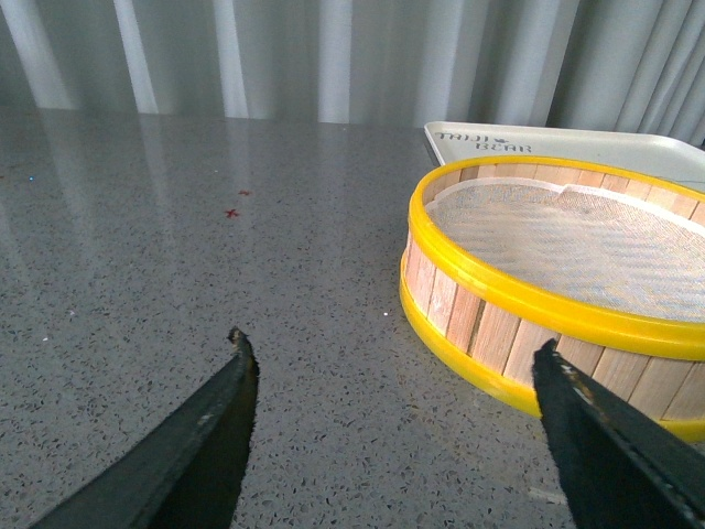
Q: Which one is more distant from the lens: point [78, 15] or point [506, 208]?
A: point [78, 15]
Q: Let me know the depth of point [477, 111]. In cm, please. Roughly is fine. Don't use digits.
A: seventy-one centimetres
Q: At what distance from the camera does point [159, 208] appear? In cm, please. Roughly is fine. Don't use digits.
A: forty centimetres
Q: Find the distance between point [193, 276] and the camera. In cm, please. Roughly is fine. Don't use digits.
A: thirty-one centimetres
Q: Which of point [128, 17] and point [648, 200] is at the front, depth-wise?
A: point [648, 200]
